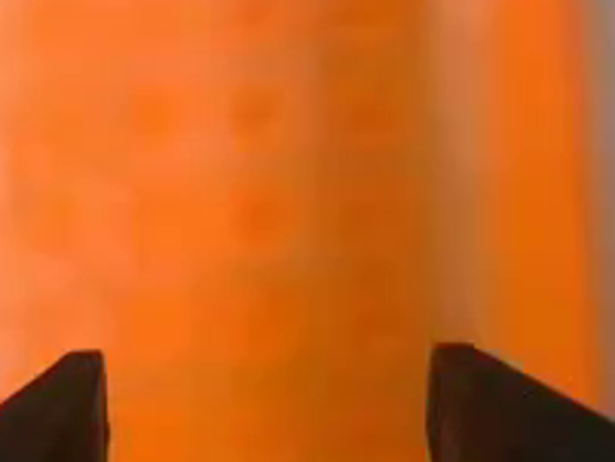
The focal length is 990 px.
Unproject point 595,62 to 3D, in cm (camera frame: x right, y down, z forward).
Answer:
(4.0, -2.4, 14.5)

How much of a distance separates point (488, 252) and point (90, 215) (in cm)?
6.3

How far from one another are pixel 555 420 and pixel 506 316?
0.054m

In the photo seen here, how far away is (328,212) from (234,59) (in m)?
0.032

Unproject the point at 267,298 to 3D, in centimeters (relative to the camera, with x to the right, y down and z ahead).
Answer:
(-0.7, 1.0, 15.6)

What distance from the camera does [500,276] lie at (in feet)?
0.466

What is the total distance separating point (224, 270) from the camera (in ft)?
0.514

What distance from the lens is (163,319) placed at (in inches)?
6.15

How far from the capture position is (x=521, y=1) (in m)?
0.148

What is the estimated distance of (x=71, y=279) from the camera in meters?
0.157

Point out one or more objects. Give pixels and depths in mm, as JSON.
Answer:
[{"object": "orange lid", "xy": [212, 276], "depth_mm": 157}]

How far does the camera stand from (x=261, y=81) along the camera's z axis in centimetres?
16.1

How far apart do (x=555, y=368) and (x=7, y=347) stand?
0.273 feet

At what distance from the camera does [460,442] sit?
0.320 ft

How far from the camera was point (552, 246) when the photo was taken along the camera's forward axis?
0.142 meters
